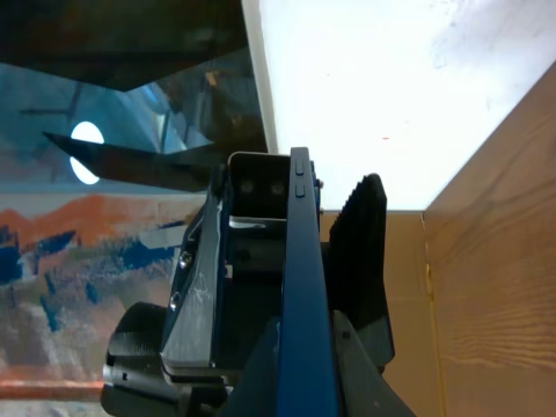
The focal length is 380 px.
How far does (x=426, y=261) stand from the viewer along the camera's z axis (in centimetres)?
88.2

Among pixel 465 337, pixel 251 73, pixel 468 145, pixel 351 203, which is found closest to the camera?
pixel 351 203

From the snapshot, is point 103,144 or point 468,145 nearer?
point 468,145

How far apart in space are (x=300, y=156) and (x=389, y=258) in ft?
2.647

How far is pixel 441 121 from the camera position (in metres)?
0.556

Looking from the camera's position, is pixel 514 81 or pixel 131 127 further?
pixel 131 127

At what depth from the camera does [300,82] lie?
50.1 centimetres

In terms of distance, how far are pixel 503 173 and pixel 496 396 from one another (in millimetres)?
346

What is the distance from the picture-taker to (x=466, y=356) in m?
0.669

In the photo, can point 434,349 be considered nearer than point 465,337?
No

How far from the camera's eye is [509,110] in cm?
52.0

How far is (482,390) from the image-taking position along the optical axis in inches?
23.98

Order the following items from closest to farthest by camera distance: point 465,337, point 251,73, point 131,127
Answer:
point 251,73
point 465,337
point 131,127

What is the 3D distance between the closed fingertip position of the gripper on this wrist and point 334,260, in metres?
0.086

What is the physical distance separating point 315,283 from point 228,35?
1.578 feet

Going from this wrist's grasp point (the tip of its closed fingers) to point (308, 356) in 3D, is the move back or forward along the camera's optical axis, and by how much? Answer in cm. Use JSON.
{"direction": "back", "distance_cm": 2.3}

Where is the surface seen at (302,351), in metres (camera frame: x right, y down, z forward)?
(0.005, 0.028, 0.072)

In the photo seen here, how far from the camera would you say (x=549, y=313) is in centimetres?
43.9

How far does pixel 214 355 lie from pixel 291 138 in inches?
20.89

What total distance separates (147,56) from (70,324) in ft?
2.233

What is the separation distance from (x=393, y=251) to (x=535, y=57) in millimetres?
567

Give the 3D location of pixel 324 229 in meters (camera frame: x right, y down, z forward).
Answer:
(0.117, 0.053, 0.928)

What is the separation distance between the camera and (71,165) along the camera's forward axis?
2.898 ft

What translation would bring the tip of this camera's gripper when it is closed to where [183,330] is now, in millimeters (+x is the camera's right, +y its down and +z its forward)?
(-37, 8, 38)

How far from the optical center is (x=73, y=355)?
2.898 feet

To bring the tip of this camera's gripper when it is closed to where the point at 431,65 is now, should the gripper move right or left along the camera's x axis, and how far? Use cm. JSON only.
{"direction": "right", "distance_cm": 18.3}

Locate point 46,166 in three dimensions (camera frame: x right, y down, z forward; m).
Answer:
(-0.537, -0.099, 0.896)
